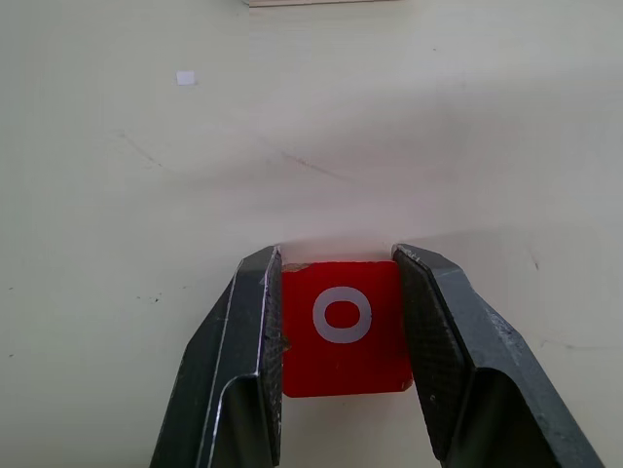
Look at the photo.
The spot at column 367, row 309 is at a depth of 9.3 centimeters.
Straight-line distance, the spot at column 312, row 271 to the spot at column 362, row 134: 4.5 centimeters.
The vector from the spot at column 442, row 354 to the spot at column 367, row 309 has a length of 2.8 centimeters.
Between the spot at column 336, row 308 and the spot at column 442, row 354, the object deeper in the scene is the spot at column 336, row 308.
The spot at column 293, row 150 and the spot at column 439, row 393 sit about 7.2 centimeters from each other.
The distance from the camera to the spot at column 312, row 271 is 9.4 centimeters.
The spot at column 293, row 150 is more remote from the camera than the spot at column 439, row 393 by 4.1 centimeters.
